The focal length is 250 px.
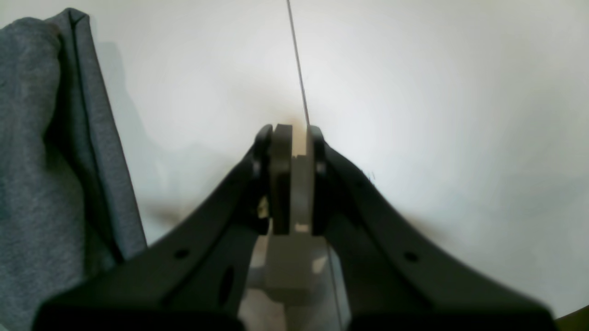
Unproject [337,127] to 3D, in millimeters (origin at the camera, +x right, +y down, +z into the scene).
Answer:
(27, -24, 159)

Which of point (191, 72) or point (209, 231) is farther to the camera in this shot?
point (191, 72)

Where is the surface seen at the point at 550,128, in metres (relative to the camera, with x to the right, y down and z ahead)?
(0.152, -0.022, 0.148)

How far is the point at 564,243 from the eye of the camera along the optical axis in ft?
0.507

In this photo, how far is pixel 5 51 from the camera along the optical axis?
142mm

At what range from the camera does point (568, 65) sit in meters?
0.143

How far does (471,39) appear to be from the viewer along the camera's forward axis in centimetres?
14.7

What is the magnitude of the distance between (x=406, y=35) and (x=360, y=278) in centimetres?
14.4

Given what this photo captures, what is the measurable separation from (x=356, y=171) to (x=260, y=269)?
0.120 meters

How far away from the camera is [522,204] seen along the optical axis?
0.154m

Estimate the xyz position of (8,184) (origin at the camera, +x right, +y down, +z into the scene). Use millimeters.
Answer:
(-181, 12, 156)

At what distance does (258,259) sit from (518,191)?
171 millimetres

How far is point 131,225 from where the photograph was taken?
0.176 meters

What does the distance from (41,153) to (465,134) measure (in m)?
0.243

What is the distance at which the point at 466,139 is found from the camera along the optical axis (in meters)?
0.153

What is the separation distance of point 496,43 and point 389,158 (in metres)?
0.090

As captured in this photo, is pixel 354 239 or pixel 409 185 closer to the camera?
pixel 354 239

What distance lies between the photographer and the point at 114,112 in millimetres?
171

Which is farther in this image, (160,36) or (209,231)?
(160,36)

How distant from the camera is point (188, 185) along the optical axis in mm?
172

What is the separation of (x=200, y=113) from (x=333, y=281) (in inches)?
5.66
